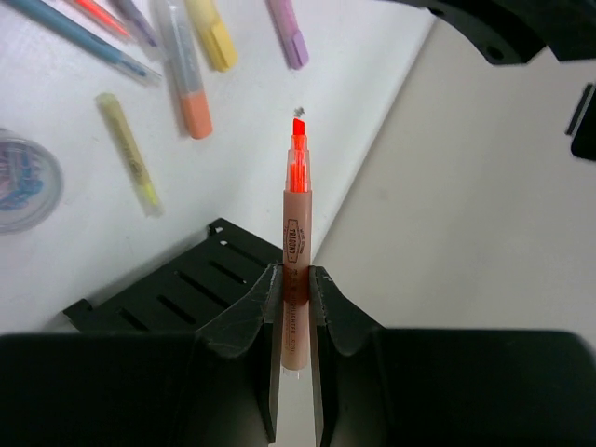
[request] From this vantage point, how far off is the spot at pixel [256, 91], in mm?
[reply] 406 mm
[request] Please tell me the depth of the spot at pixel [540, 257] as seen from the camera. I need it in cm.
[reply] 55.3 cm
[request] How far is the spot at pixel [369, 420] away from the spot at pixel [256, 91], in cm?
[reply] 40.4 cm
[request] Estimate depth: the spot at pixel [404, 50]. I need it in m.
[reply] 0.677 m
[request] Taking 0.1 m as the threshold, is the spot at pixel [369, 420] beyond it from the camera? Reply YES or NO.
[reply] NO
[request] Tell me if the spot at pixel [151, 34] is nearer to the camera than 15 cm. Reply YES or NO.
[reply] NO
